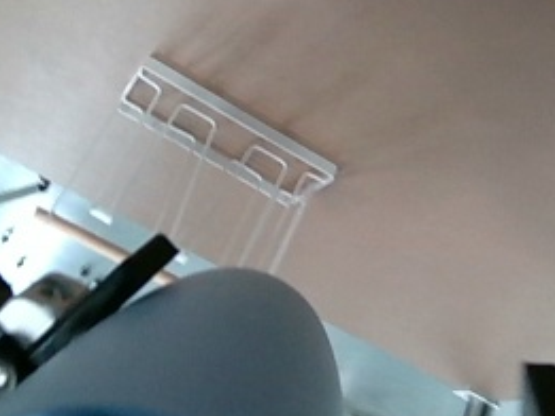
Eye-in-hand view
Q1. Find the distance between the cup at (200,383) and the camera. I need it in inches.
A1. 6.2 in

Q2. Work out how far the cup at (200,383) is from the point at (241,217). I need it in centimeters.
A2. 83.1 cm

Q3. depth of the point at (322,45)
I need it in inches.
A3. 27.2 in

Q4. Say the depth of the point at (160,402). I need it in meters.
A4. 0.148 m

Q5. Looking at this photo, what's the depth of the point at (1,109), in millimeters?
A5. 1149 mm

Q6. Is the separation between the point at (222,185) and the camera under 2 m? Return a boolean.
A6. True

